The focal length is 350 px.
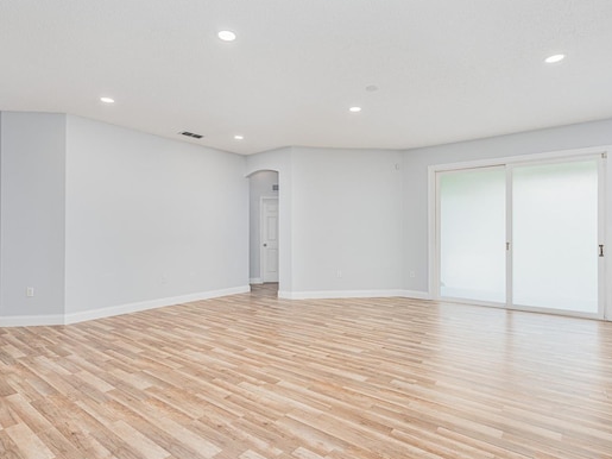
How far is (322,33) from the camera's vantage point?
9.16ft

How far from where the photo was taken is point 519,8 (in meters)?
2.50

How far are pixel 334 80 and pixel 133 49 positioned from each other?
1.88 meters

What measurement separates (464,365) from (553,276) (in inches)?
127

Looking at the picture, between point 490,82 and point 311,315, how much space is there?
3.66m

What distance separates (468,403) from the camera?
2.43m

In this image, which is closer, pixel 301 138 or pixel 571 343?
pixel 571 343

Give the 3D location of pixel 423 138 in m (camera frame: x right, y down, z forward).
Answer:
(1.98, -1.53, 5.98)

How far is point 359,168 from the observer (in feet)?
22.3

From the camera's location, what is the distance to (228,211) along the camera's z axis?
7.06 metres

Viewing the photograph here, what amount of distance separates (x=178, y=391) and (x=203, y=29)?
2.77m

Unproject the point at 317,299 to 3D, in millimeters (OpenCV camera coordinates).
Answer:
(219, 1297, 6519)

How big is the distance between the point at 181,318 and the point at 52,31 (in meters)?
3.64

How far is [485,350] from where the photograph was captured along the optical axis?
3586mm

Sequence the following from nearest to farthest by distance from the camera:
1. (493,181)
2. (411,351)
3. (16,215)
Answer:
(411,351)
(16,215)
(493,181)

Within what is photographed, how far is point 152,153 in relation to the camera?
5787 millimetres

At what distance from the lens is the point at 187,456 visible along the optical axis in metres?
1.85

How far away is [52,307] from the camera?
15.3ft

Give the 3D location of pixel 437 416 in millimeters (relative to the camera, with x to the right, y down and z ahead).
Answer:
(851, 1209, 2253)

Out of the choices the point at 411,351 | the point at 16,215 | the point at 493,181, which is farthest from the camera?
the point at 493,181

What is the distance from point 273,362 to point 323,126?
3512 mm

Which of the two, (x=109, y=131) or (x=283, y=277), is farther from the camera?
(x=283, y=277)

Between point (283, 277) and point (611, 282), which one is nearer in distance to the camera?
point (611, 282)
